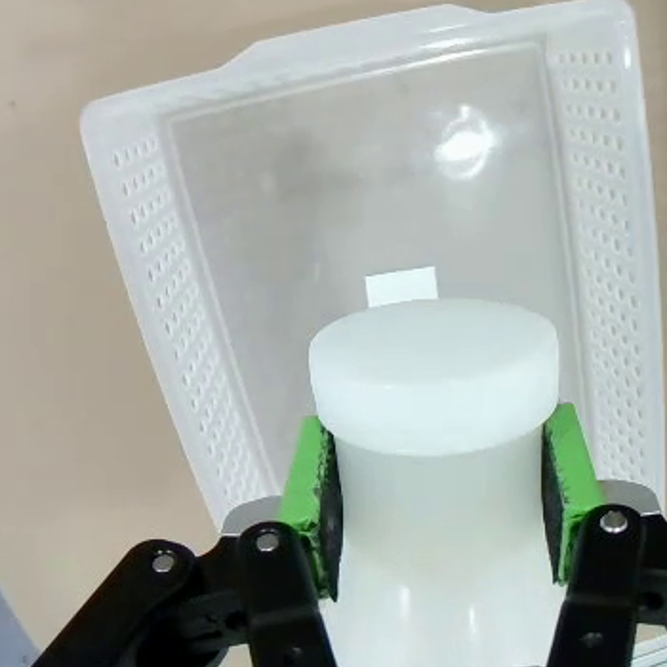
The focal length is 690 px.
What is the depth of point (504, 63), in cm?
31.7
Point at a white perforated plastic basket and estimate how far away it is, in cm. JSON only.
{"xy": [460, 141], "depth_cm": 32.5}
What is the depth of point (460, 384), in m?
0.127
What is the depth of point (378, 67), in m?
0.309
